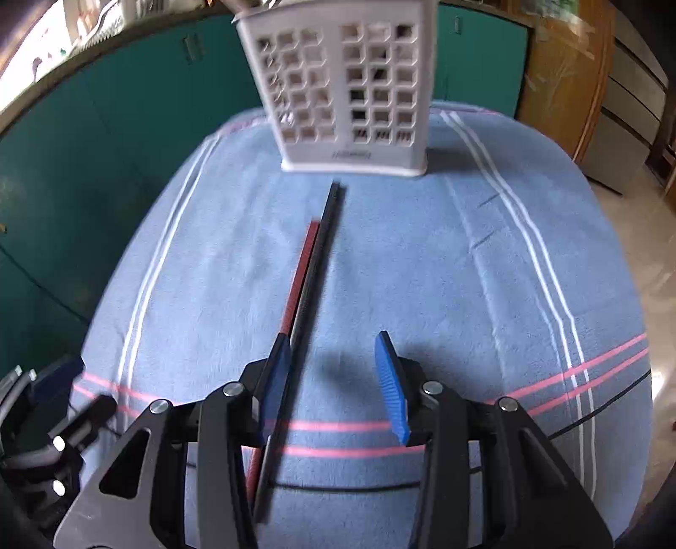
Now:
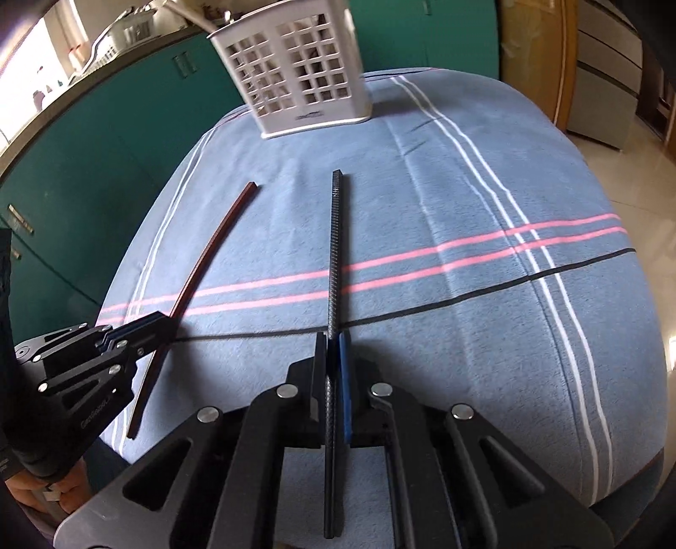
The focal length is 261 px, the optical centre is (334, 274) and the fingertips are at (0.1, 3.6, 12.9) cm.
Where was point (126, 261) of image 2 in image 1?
[105, 314]
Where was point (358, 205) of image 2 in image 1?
[423, 328]
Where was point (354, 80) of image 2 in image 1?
[422, 123]
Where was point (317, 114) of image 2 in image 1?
[363, 156]
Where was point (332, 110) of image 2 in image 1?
[384, 155]
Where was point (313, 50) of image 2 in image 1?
[380, 70]
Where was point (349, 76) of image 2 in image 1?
[419, 117]
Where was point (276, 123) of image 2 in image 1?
[304, 155]
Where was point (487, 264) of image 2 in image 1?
[544, 415]
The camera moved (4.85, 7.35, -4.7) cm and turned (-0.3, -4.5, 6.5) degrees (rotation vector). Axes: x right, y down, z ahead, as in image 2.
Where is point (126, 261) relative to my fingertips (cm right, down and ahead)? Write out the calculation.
In image 1: (105, 314)
Lens distortion: too large to triangulate
Depth by eye ≈ 23.1 cm
Right of the camera ≈ -24.1 cm
Down from the camera ≈ -1.5 cm
Offset = (right, down, depth) − fingertips = (-24.1, -1.5, 23.1) − (0.1, 3.6, 12.9) = (-24.2, -5.1, 10.2) cm
Between the fingers? no
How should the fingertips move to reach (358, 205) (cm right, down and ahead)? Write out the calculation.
In image 1: (423, 328)
Lens distortion: small
Without the rotation = (423, 328) rotated by (0.3, 4.5, -6.5) degrees = (452, 316)
Disparity in y = 316 − 205 = 111 px
Pixels from centre = 316 − 274 = 42 px
Depth = (focal length × move down − pixels from centre × move ahead) / disparity = (261 × 7.35 − 42 × (-4.7)) / 111 = (1918.35 − (-197.4)) / 111 = 2115.75 / 111 = 19.1 cm
Right of the camera = (x − centre x) × depth / focal length = (358 − 334) × 19.1 / 261 = 1.8 cm
Down from the camera = (y − centre y) × depth / focal length = (205 − 274) × 19.1 / 261 = -5.0 cm
Offset = (right, down, depth) − fingertips = (1.8, -5.0, 19.1) − (0.1, 3.6, 12.9) = (1.7, -8.6, 6.2) cm
Between the fingers? no
